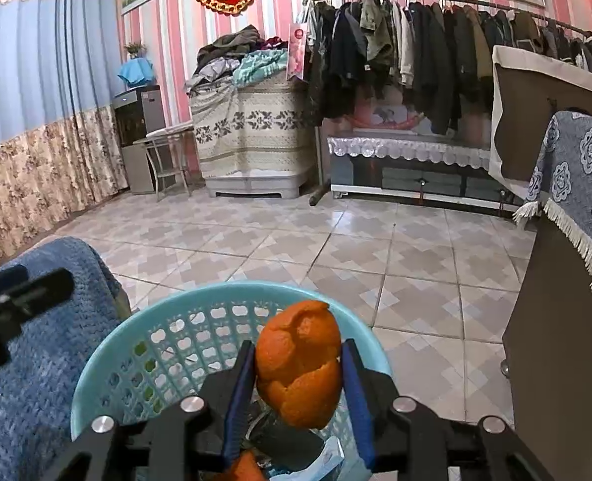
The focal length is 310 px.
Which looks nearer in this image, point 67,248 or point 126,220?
point 67,248

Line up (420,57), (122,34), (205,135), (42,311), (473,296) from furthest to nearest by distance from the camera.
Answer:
(122,34) > (205,135) > (420,57) > (473,296) > (42,311)

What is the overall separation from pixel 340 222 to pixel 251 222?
0.503 meters

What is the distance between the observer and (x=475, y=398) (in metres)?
0.620

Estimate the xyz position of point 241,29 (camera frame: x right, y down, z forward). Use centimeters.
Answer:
(-43.1, -170.2, 198.8)

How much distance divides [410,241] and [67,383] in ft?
4.641

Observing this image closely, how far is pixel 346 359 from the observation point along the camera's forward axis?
0.101 m

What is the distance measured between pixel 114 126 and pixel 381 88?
96.75 inches

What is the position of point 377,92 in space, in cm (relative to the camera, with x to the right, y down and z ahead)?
(53.9, -100.1, 183.0)

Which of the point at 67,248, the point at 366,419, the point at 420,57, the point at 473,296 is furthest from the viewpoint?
the point at 420,57

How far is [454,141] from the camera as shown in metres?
1.651

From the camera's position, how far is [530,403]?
1.449 feet

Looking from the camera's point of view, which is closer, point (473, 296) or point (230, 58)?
point (473, 296)

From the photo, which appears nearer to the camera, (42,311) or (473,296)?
(42,311)

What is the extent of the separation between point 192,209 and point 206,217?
244 mm

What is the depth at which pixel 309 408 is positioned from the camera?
94 mm

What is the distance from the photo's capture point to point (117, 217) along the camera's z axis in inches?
83.92

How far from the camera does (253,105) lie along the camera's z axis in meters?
1.789

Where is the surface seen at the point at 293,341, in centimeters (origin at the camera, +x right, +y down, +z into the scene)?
(-0.1, 3.6, 10.6)

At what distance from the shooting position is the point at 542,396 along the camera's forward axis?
1.304 feet

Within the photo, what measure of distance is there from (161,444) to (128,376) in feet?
0.795

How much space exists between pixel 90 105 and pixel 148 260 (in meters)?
1.984

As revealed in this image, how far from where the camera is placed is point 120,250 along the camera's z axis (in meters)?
1.586
